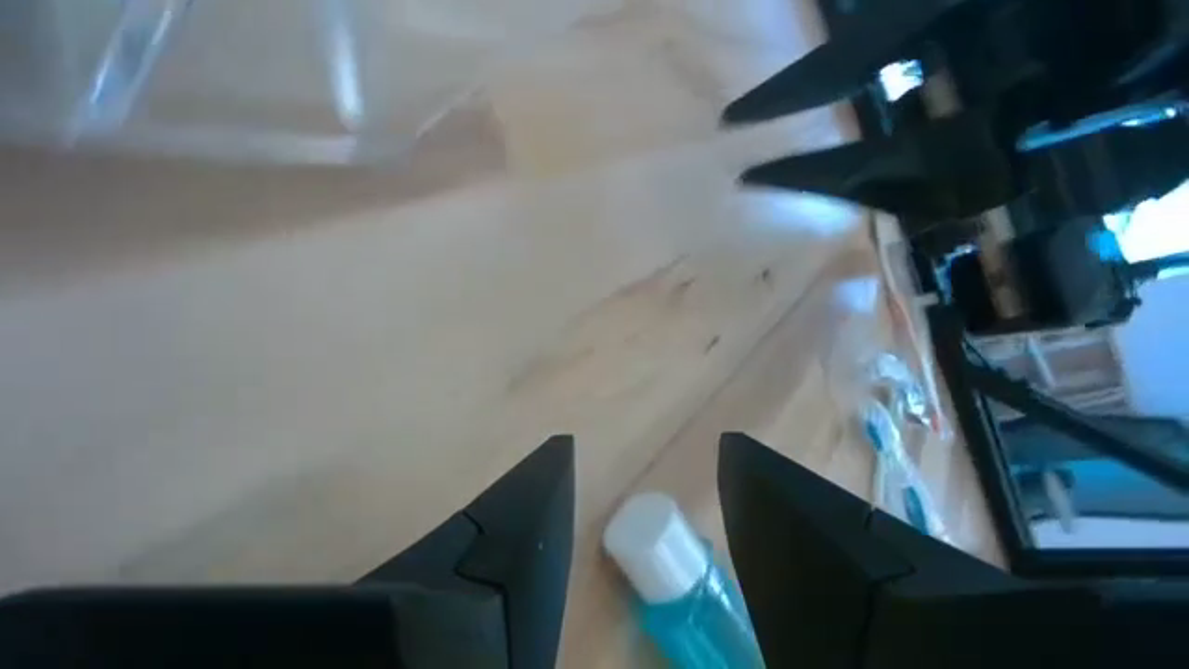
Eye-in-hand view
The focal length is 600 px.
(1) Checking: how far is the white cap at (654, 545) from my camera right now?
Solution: Approximately 16.3 cm.
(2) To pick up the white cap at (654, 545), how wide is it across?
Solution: Approximately 2.9 cm.
